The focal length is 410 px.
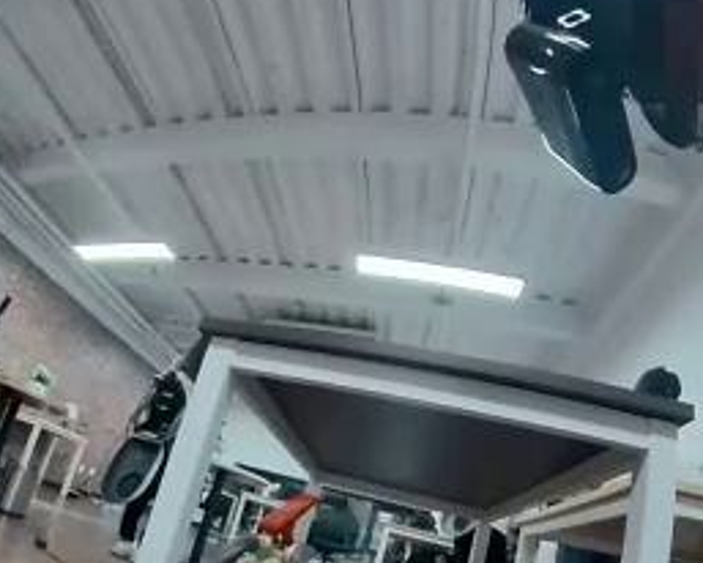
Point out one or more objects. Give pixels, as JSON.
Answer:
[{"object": "white table", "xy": [428, 408]}]

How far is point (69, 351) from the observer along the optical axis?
450.9 centimetres

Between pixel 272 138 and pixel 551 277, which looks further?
pixel 551 277

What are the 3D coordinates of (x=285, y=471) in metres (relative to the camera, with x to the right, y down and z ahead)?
(-1.062, 3.142, 6.333)

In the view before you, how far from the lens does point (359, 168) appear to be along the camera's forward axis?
334.1cm

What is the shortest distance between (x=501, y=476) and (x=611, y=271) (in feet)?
10.336

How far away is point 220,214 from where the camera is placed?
4.065 m

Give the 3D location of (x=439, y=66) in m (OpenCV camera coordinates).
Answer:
(0.534, -1.303, 2.572)

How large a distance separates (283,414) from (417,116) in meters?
2.399

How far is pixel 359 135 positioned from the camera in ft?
9.153

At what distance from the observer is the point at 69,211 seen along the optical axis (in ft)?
13.710

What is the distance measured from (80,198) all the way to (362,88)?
3.107m

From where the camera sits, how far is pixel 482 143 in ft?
8.651

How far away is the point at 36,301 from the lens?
4.067 metres

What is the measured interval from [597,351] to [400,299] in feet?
6.232

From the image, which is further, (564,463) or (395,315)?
(395,315)

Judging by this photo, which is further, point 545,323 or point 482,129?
point 545,323

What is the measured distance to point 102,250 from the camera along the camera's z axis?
3690 millimetres
